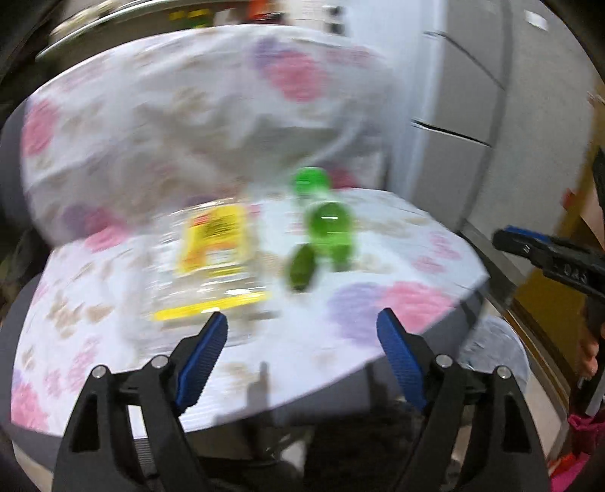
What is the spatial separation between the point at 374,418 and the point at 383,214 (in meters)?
0.322

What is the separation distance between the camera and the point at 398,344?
0.086 metres

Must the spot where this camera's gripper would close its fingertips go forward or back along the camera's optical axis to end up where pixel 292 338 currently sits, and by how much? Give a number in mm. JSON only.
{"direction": "forward", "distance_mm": 71}

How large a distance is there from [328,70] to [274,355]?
1.531 feet

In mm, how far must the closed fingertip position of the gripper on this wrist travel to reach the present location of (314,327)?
89

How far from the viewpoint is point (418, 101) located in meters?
0.438

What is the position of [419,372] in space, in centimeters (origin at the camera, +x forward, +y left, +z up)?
(6.6, -4.1, -4.1)

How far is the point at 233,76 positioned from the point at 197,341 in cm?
38.8

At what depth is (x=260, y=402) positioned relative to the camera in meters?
0.155

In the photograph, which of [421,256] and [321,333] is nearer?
[321,333]

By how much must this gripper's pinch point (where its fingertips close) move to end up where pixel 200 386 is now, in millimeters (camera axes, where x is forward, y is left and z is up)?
(-57, 38, -15)

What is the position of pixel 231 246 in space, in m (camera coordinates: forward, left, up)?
(0.233, 0.073, 0.009)

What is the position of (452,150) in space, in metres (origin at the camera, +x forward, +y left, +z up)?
(0.532, -0.447, 0.311)

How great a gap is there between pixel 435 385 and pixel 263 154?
0.410 metres

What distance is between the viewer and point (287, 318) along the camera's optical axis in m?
0.218

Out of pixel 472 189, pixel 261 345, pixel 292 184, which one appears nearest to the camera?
pixel 261 345

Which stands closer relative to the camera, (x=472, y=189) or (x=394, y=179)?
(x=394, y=179)

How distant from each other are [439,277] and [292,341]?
0.681 ft

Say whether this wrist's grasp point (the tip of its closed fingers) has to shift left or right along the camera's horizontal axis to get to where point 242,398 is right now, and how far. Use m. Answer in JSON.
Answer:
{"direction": "left", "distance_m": 0.046}

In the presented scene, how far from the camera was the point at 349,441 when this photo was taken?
144 millimetres

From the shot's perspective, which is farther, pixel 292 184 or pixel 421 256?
pixel 292 184

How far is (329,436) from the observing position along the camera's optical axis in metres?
0.146

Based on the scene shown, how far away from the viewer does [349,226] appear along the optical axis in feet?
0.910

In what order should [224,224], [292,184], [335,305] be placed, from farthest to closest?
1. [292,184]
2. [224,224]
3. [335,305]

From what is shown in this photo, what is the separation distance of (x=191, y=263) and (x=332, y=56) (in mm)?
441

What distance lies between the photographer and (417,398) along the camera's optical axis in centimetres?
6.2

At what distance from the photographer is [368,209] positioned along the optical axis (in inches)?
15.83
